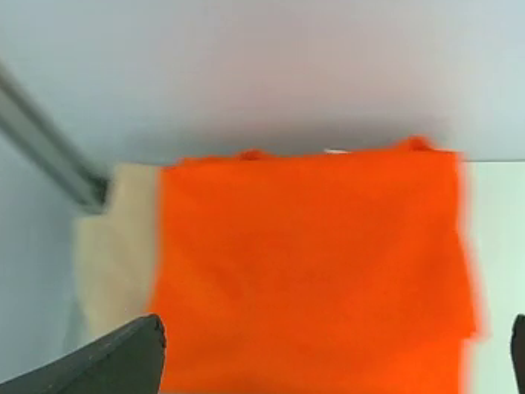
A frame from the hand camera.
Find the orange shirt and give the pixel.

(308, 275)

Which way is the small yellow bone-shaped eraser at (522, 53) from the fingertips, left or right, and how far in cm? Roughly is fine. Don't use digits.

small yellow bone-shaped eraser not visible

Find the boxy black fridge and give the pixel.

not visible

